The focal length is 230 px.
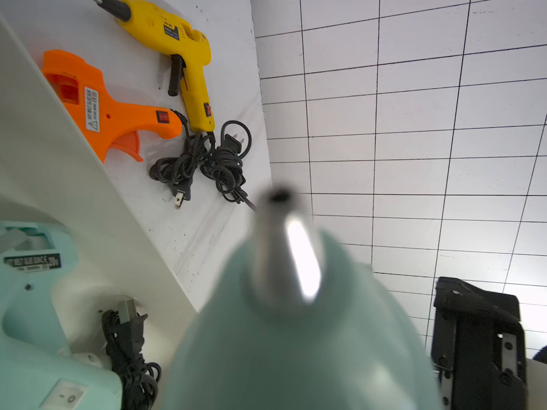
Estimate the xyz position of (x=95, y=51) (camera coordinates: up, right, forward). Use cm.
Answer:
(12.0, -14.6, 21.1)

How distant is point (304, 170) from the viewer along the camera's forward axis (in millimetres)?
610

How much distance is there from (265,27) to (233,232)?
438 mm

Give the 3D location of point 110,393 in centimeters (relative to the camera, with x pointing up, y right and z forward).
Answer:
(-9.7, -8.9, 13.8)

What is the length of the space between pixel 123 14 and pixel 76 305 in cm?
22.6

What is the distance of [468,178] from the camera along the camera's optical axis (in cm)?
48.8

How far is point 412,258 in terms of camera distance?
23.29 inches

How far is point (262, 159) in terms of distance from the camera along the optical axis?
1.843 feet

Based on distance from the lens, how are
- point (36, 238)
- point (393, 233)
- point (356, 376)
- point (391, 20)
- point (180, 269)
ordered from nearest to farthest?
point (356, 376) → point (36, 238) → point (180, 269) → point (391, 20) → point (393, 233)

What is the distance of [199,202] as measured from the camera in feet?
1.123

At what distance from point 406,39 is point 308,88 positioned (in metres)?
0.221

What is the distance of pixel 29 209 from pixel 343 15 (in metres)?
0.572

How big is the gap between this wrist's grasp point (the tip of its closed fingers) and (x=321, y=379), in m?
0.020

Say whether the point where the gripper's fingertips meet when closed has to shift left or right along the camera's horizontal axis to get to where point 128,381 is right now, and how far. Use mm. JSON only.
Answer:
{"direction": "left", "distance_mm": 121}

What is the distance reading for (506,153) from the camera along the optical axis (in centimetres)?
44.9

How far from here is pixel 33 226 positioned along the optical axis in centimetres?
16.2

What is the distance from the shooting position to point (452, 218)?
526 millimetres

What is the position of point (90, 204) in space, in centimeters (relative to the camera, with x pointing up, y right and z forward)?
(0.0, -11.0, 15.3)

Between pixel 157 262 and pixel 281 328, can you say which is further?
pixel 157 262

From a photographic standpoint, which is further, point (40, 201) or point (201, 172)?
point (201, 172)

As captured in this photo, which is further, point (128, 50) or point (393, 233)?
point (393, 233)

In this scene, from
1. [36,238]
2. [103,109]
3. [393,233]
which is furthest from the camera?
[393,233]

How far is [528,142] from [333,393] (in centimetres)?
66.7

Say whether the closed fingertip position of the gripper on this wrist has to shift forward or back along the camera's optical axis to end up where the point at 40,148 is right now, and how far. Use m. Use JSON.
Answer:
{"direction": "forward", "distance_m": 0.040}

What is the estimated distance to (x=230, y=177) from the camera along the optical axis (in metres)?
0.357

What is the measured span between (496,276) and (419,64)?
0.534 m

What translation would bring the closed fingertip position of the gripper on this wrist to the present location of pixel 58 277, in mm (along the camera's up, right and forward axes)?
(8, -144, 65)
